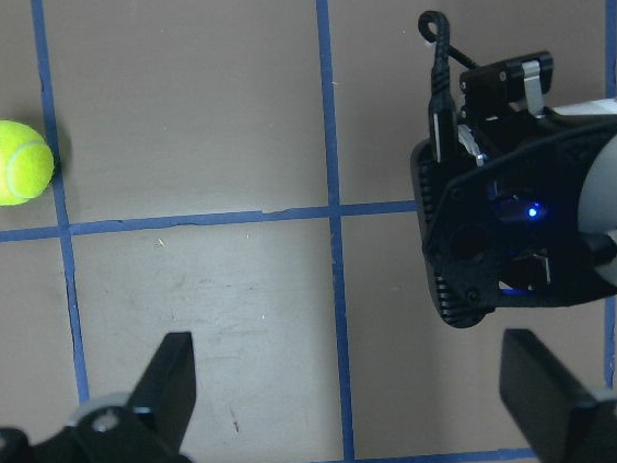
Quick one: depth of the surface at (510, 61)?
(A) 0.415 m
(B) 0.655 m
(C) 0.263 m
C

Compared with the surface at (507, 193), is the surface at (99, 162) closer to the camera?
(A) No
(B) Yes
A

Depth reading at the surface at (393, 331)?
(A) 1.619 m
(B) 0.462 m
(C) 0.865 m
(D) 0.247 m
B

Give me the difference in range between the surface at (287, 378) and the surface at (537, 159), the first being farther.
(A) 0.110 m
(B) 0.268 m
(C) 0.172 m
B

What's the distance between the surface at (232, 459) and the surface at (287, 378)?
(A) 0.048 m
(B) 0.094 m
B

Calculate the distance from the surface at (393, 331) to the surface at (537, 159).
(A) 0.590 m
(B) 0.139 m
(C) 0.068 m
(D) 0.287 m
D

